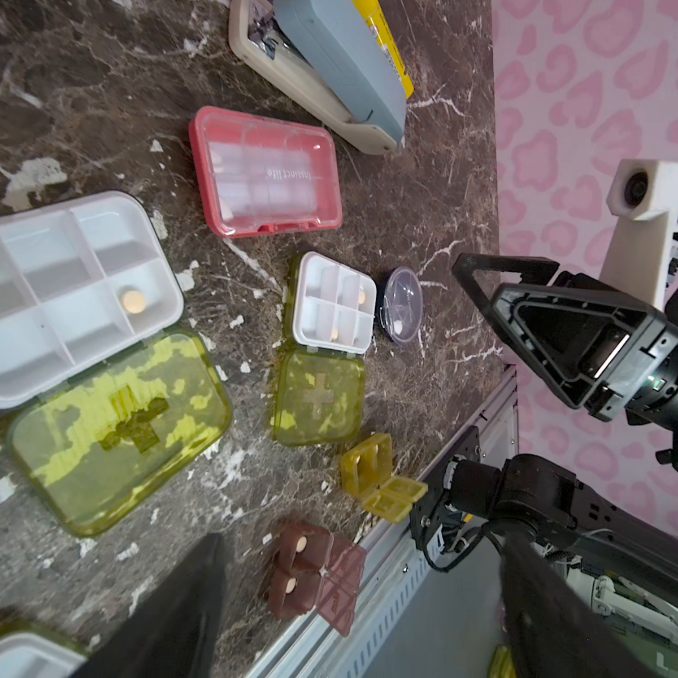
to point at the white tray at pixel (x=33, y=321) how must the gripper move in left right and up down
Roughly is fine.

137mm left, 22mm up

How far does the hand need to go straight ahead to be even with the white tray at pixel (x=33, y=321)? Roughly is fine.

82mm

